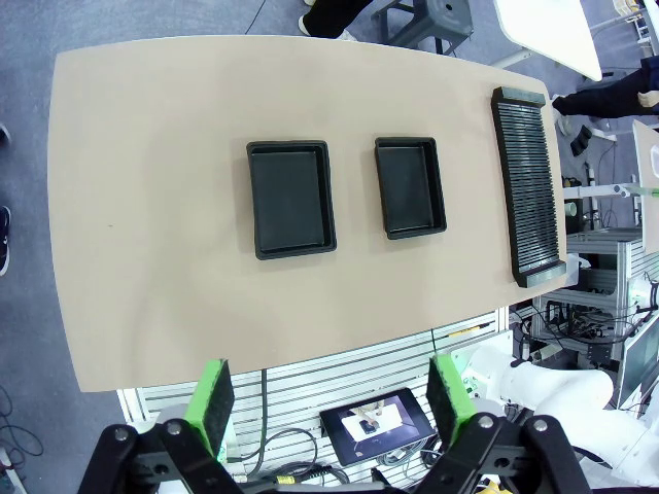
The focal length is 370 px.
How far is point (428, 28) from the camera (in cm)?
132.4
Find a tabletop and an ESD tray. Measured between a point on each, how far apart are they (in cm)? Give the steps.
Tabletop: pixel (155, 206), depth ≈ 54.7 cm
ESD tray: pixel (290, 196), depth ≈ 62.6 cm
Gap in the image plane ≈ 21.3 cm
Depth gap = 62.6 - 54.7 = 7.9 cm
Straight-line distance = sqrt(gap in the image plane^2 + depth gap^2) = sqrt(21.3^2 + 7.9^2) = 22.7 cm
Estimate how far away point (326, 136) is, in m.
0.644
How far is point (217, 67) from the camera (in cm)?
56.7
